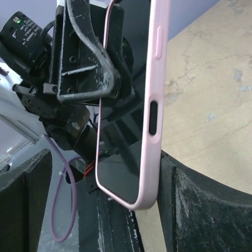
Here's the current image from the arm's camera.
Operator: Given the gripper's current pointing direction, how far ahead of the fingertips is the phone at column 124, row 131? Report lengths in cm.
Robot: 0.8 cm.
Operator: Tell me the sideways distance I'd have to cover to line up with the phone at column 124, row 131. Report lengths in cm.
Robot: Right by 1.4 cm.
